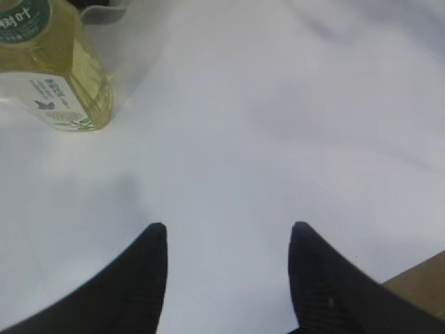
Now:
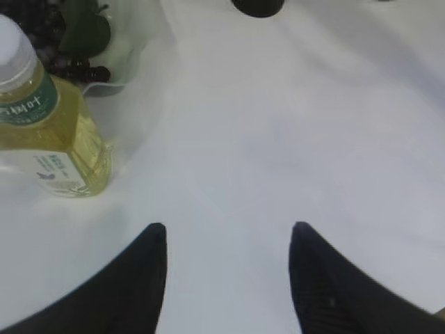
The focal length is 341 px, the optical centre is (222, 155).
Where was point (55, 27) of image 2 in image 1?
out of view
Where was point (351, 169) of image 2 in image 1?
[367, 109]
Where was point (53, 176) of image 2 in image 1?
[52, 105]
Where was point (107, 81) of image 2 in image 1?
[107, 4]
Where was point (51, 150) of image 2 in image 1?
[48, 74]
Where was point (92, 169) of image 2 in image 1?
[94, 100]
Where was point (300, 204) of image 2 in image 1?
[310, 144]
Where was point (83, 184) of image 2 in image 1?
[85, 116]
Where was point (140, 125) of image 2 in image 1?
[143, 57]
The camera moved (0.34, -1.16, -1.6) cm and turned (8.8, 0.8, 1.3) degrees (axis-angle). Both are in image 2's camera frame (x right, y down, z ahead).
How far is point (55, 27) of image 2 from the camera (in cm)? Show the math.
Same point in image 1: out of view, so can't triangulate
Estimated depth ≈ 36.9 cm
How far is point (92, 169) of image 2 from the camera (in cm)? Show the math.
Same point in image 1: (94, 100)
Lens distortion: small
Corrected for the turn = (94, 100) rotated by (-8.8, -0.8, -1.3) degrees = (90, 156)
Shift in y = 156 - 169 = -13 px
Pixels from centre = 156 - 155 = 1 px
Depth = (focal length · move down - pixels from centre · move ahead) / shift = (341 · (-1.16) - 1 · (-1.6)) / (-13) = (-395.56 - (-1.6)) / (-13) = -393.96 / (-13) = 30.3 cm
